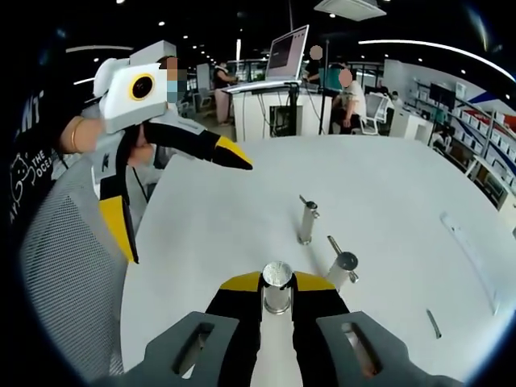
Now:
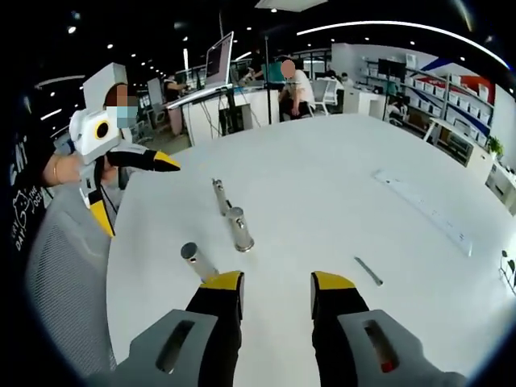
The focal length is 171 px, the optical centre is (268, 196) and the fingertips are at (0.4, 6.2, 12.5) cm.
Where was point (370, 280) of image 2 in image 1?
[431, 332]
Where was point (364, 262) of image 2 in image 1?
[433, 315]
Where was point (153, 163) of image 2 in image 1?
[213, 151]
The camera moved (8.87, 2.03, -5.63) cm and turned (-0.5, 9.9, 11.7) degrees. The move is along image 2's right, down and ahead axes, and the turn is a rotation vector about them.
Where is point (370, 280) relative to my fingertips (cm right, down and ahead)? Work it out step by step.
Match in image 1: (431, 332)
Lens distortion: too large to triangulate
Estimated depth ≈ 16.5 cm
Right of the camera ≈ 12.5 cm
Down from the camera ≈ 10.3 cm
From the fingertips = (right, down, depth) − fingertips = (12.5, 10.3, 16.5) − (0.4, 6.2, 12.5) = (12.1, 4.1, 4.0) cm
Is that point where the fingertips would close? no
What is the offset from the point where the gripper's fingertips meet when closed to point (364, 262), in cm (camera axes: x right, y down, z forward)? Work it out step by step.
Match in image 1: (433, 315)
Lens distortion: too large to triangulate
Estimated depth ≈ 18.6 cm
Right of the camera ≈ 12.5 cm
Down from the camera ≈ 8.5 cm
From the fingertips = (right, down, depth) − fingertips = (12.5, 8.5, 18.6) − (0.4, 6.2, 12.5) = (12.1, 2.3, 6.1) cm
Is that point where the fingertips would close? no
